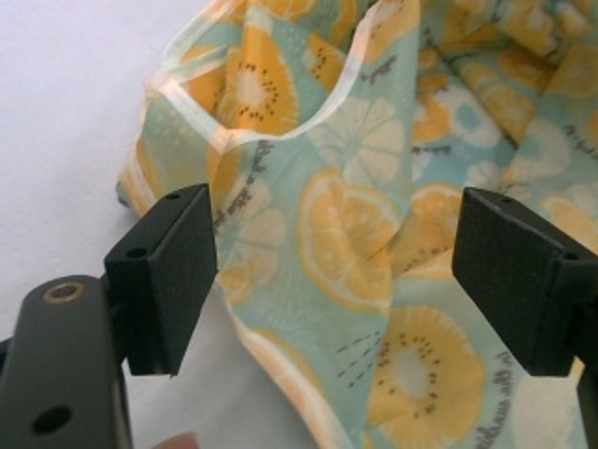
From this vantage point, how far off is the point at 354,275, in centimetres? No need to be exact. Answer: 12 centimetres
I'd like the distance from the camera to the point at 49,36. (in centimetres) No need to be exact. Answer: 20 centimetres
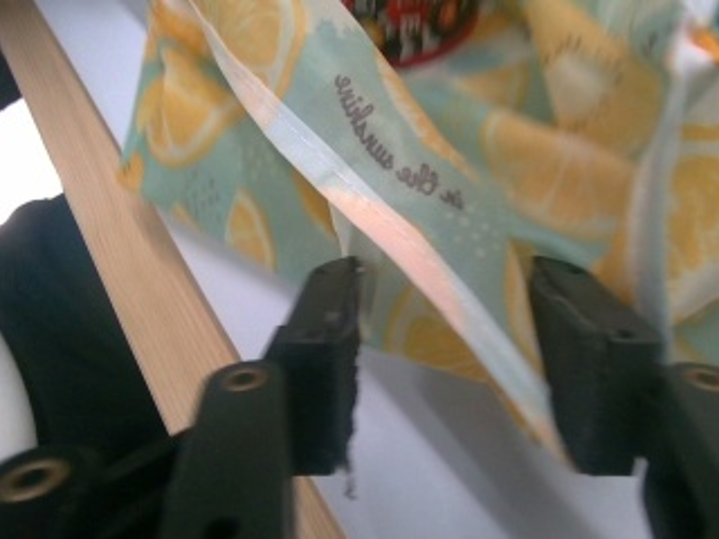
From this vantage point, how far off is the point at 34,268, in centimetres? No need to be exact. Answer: 32 centimetres
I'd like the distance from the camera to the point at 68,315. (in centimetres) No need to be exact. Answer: 30 centimetres
